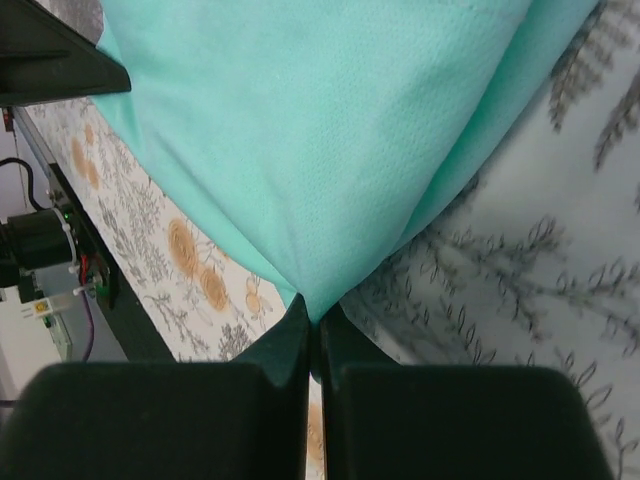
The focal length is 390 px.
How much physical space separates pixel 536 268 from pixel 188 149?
0.160 meters

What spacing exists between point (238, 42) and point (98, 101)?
0.500 ft

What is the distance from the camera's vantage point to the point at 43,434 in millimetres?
30

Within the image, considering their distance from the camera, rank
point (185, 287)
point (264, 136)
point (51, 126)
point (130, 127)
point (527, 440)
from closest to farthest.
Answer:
point (527, 440) → point (264, 136) → point (130, 127) → point (185, 287) → point (51, 126)

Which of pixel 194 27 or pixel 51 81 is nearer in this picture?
pixel 194 27

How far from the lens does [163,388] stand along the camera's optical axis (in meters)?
0.032

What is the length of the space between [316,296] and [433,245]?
1.63 inches

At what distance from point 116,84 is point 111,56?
18 millimetres

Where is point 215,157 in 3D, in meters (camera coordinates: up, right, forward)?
(0.040, -0.048, 0.179)

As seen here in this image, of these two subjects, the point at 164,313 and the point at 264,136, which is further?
the point at 164,313

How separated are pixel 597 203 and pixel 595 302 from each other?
0.083 ft

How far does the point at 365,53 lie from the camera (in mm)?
115

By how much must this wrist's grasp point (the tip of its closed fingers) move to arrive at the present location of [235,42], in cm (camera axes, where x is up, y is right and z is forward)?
(10.1, -3.3, 1.0)

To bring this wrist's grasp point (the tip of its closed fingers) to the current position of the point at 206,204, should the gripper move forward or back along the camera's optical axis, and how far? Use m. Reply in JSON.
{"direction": "forward", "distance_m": 0.043}

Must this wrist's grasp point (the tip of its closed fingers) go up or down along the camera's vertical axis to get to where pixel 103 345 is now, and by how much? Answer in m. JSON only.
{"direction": "down", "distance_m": 0.115}

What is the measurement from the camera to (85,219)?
0.428 metres

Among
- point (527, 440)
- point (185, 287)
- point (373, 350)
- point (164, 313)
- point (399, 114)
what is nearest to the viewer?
point (527, 440)

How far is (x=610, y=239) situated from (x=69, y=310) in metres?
0.741

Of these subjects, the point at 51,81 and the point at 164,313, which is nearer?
the point at 51,81

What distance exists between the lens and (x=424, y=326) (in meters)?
0.138

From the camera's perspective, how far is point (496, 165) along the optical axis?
0.352 feet

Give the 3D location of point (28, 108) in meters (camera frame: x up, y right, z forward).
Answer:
(0.177, -0.379, 0.504)

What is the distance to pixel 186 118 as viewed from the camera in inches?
7.68

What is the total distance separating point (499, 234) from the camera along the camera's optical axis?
4.38 inches

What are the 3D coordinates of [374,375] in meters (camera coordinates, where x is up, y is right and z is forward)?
(-0.011, 0.005, 0.033)

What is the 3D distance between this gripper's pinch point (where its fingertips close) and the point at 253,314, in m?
0.080

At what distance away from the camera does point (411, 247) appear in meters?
0.134
